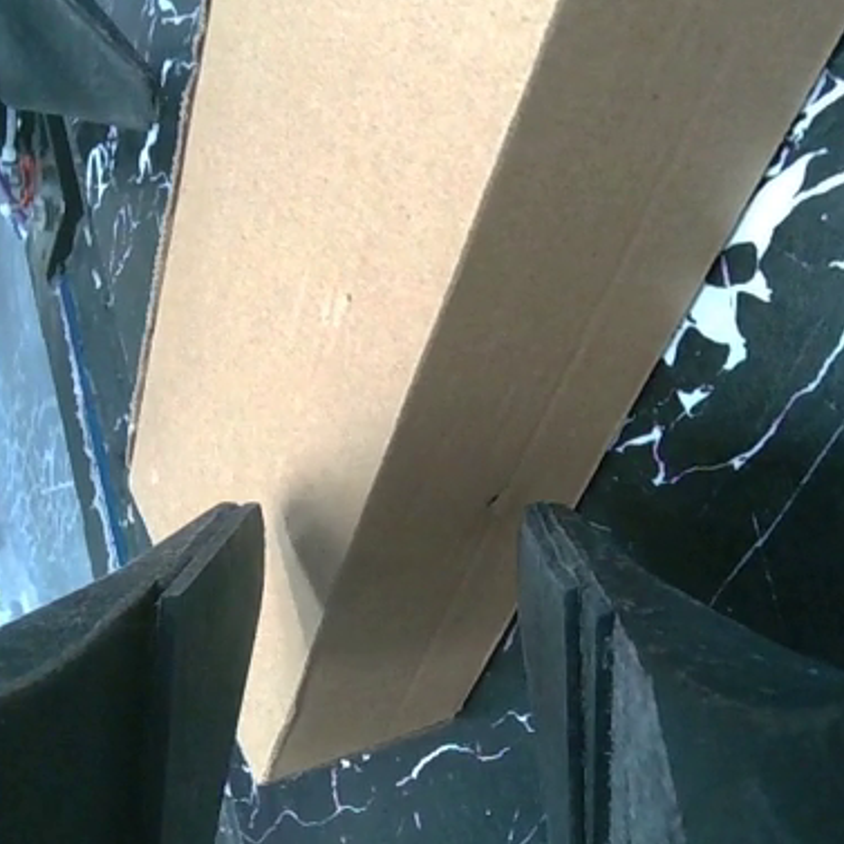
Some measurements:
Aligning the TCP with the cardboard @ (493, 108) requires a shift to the right.
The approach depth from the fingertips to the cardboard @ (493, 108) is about 0.01 m.
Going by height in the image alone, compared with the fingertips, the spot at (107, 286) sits higher.
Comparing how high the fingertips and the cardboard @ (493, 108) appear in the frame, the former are lower.
